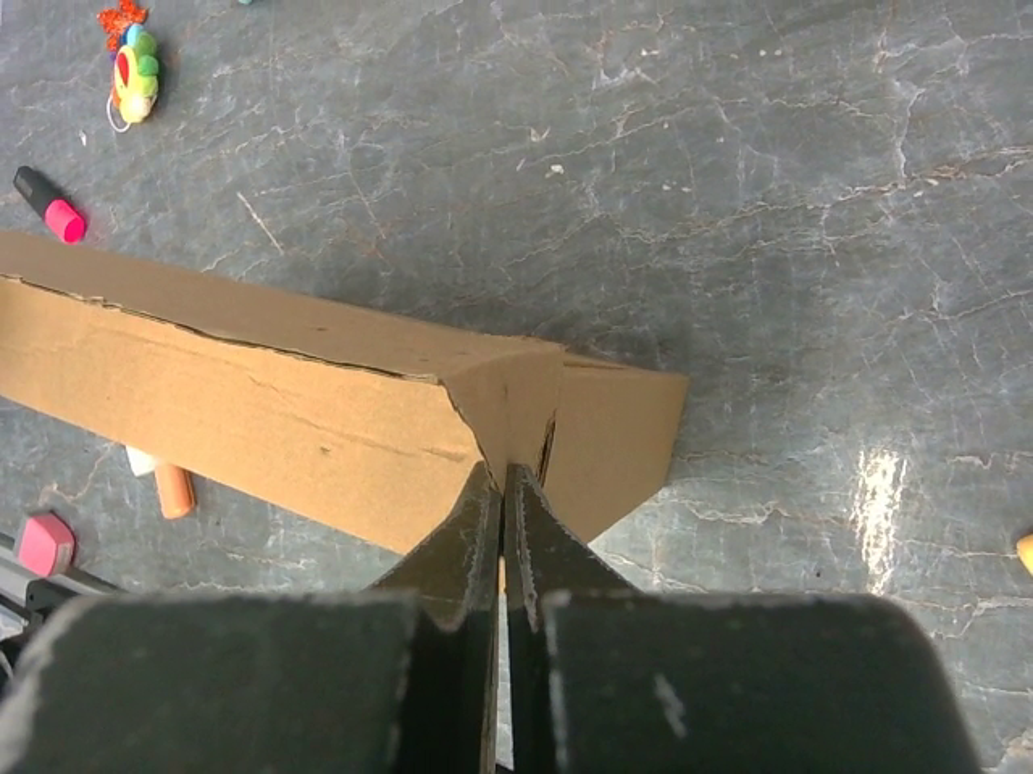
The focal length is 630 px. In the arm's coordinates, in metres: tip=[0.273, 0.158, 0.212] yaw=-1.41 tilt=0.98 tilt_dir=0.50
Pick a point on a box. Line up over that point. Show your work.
Box: pixel (352, 418)
Going straight down, the gripper lands at: (675, 439)
Gap right in the picture: about -0.052 m
Gap up in the picture: about 0.013 m
Picture right, in the arm's axes = (cos(yaw), sin(yaw)) = (cos(-1.41), sin(-1.41)) = (0.160, -0.987)
Picture up, in the arm's axes = (-sin(yaw), cos(yaw)) = (0.987, 0.160)
Move = gap right * picture right + gap up * picture up = -0.052 * (0.160, -0.987) + 0.013 * (0.987, 0.160) = (0.005, 0.053) m
New position = tip + move = (0.273, 0.158) + (0.005, 0.053) = (0.278, 0.211) m
Length of the move = sqrt(0.005^2 + 0.053^2) = 0.053 m
Already lined up (within 0.02 m)? 0.053 >= 0.02, so no
